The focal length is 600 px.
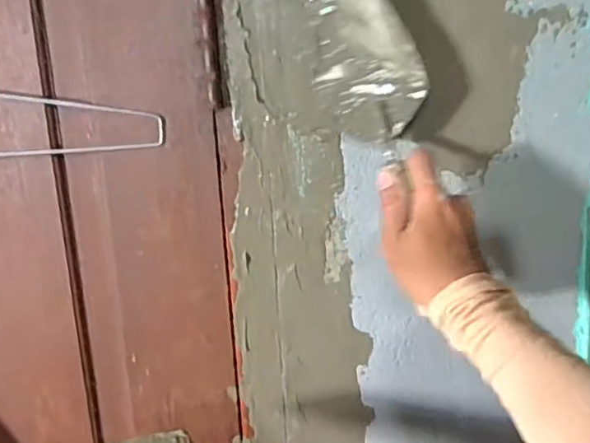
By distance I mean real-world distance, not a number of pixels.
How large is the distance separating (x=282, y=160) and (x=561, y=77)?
27.5 cm

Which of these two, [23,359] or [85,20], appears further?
[23,359]

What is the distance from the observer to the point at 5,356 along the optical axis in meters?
0.602

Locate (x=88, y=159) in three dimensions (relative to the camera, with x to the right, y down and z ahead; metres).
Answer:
(-0.190, -0.057, 0.563)

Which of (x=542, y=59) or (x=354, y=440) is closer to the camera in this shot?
(x=542, y=59)

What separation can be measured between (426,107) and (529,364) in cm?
26.8

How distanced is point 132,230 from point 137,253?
23mm

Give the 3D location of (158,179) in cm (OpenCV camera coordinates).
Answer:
(-12.5, -3.8, 56.0)

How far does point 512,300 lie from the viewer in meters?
0.415

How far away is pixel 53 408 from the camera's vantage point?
2.007 ft

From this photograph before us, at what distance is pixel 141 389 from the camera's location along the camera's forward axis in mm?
605

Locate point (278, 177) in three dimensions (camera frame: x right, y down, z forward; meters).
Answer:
(-0.015, -0.041, 0.566)

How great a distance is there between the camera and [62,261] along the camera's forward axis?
0.583 meters

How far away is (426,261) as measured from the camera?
17.22 inches

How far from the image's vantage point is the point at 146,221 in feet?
1.868

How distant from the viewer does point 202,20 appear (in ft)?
1.734

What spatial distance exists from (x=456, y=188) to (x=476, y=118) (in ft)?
0.225

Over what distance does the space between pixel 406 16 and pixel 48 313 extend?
0.439 m

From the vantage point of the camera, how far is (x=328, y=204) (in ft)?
1.883

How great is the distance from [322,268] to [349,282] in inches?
1.20
